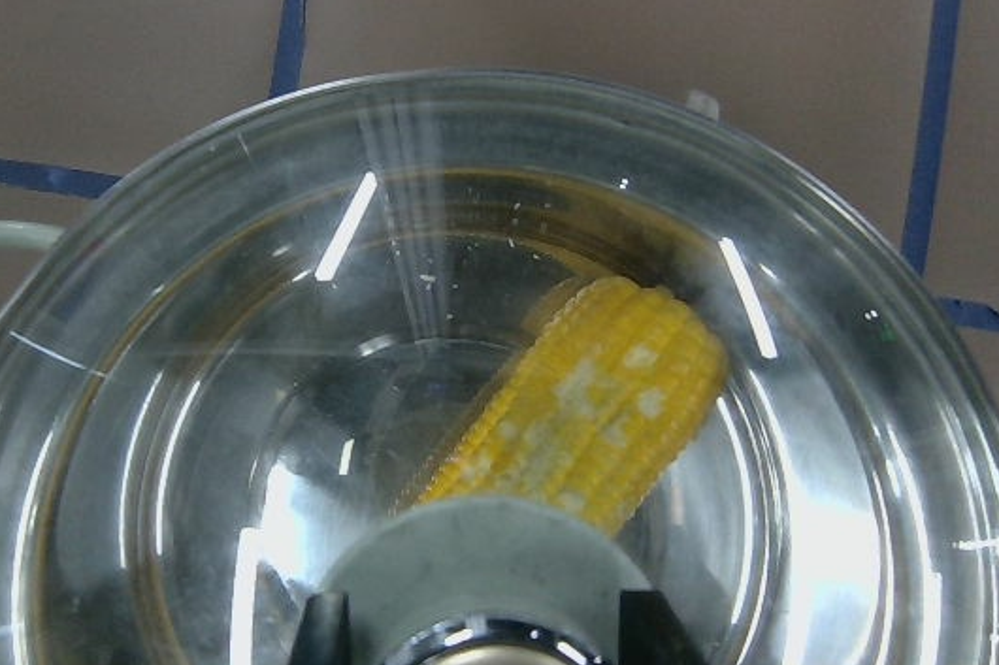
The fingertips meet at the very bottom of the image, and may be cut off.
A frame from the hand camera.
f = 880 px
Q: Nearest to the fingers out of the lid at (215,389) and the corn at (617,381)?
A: the corn
